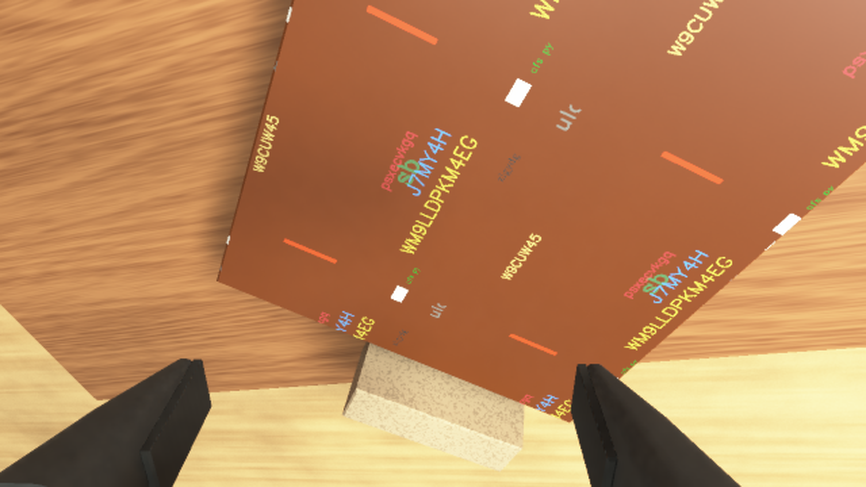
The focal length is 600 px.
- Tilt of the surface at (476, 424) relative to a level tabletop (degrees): 89
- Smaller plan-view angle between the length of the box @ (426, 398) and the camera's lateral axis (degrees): 21
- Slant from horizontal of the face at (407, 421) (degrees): 0
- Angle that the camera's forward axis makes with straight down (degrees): 41
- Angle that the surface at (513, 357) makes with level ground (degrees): 0
